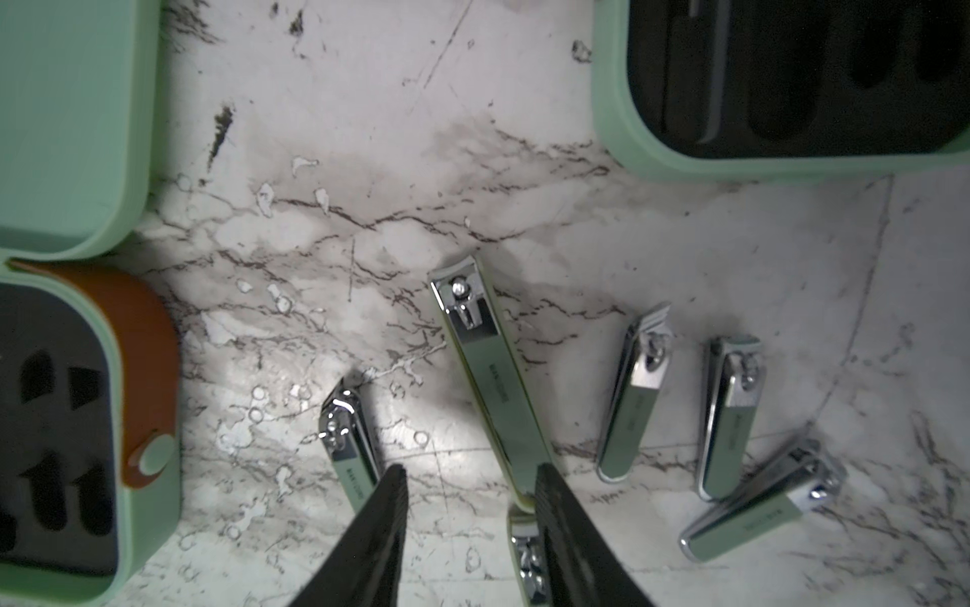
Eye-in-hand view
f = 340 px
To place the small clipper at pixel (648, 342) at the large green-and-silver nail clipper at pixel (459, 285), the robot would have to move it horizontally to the left in the image.
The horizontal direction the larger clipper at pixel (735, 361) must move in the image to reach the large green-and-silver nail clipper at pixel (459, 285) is left.
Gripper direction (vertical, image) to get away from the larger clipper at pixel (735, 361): down.
